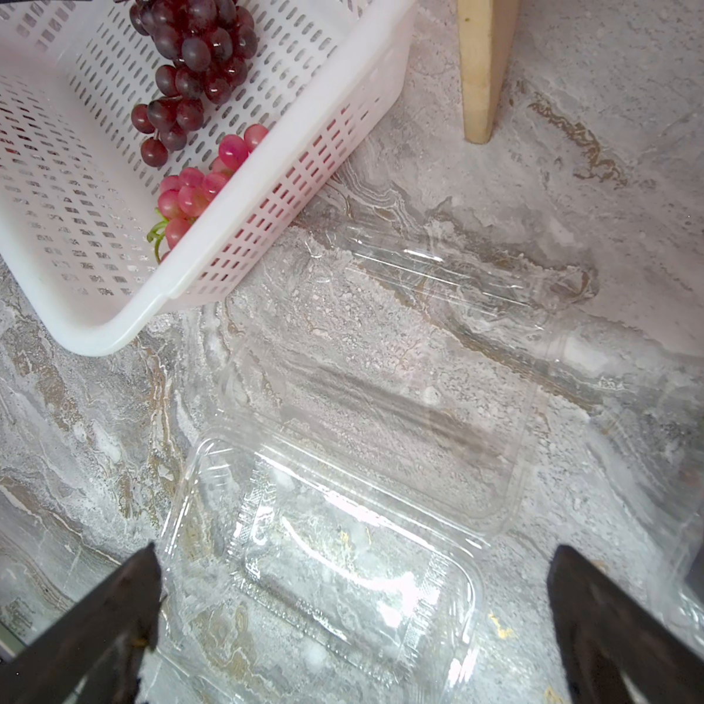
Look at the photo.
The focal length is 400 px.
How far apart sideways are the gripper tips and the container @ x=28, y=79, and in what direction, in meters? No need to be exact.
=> left by 0.28
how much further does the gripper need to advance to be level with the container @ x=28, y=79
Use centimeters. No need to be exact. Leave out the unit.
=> 33
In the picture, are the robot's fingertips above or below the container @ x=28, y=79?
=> below
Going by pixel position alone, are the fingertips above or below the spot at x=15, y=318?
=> below
